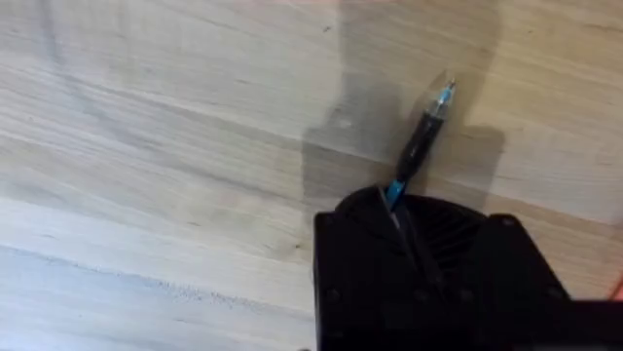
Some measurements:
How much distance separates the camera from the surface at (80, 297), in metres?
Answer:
Around 0.258 metres.
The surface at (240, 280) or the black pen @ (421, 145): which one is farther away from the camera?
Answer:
It would be the surface at (240, 280).
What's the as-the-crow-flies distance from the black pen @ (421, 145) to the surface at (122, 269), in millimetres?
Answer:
Around 209 millimetres.
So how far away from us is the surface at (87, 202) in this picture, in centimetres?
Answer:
Maybe 21.4 centimetres.
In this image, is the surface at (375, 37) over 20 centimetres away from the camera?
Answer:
No
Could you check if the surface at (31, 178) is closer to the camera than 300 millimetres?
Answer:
Yes
